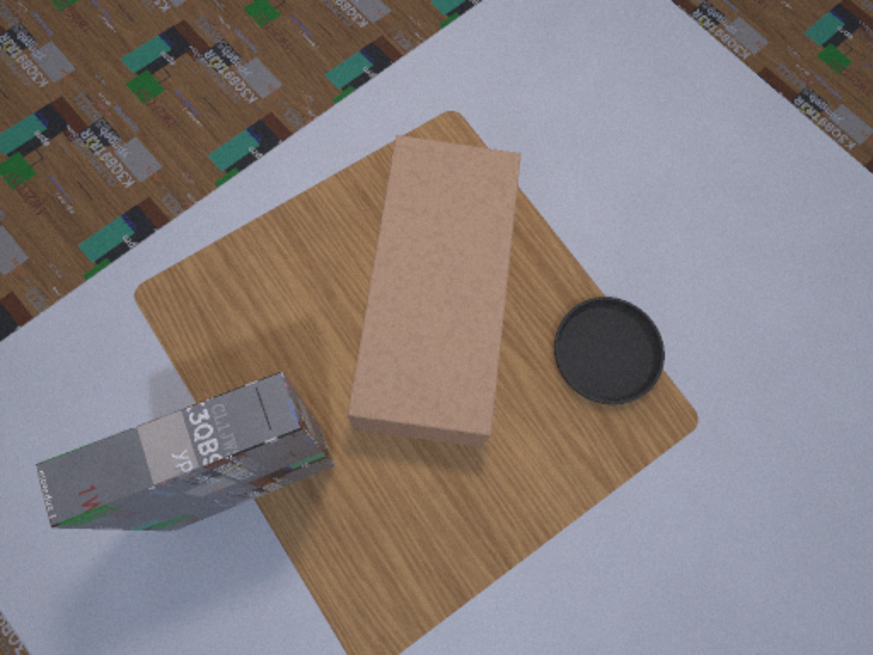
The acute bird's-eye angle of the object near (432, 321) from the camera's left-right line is 82°.
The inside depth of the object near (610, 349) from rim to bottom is 1.0 centimetres.
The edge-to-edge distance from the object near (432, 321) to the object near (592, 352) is 4.3 centimetres.
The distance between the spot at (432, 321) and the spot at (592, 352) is 13.0 centimetres.
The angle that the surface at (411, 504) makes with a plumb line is 90°.
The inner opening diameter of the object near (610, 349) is 7.4 centimetres.
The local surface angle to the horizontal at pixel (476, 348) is 0°.
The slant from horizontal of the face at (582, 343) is 0°.
